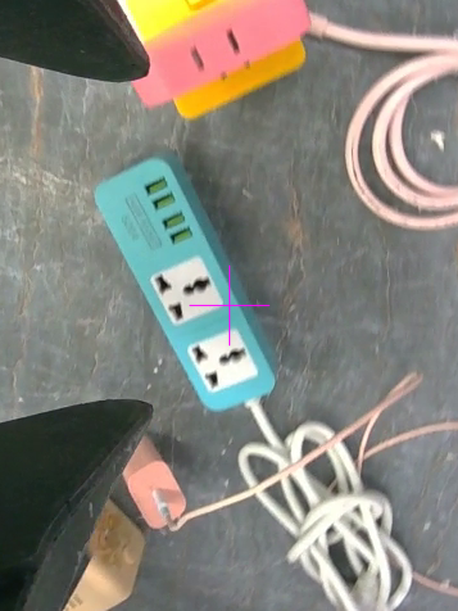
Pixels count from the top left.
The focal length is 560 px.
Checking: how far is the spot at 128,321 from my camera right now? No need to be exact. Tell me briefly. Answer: Approximately 370 mm.
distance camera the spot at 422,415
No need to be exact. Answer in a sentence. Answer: The spot at 422,415 sits about 381 mm away.
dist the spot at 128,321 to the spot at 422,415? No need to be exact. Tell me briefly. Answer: 204 mm
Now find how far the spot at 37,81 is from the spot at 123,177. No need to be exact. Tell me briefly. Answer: Around 83 mm.
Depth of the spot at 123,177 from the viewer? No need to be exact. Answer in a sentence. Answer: Its depth is about 301 mm.
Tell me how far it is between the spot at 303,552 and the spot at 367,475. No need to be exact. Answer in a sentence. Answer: It comes to 68 mm.
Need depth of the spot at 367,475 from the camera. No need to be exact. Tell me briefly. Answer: Maybe 402 mm.
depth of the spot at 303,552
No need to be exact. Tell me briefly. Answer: About 379 mm.
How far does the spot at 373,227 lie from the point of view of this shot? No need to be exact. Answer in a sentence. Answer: I'd estimate 334 mm.
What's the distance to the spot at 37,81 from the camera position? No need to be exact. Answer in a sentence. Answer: The camera is 312 mm from the spot at 37,81.
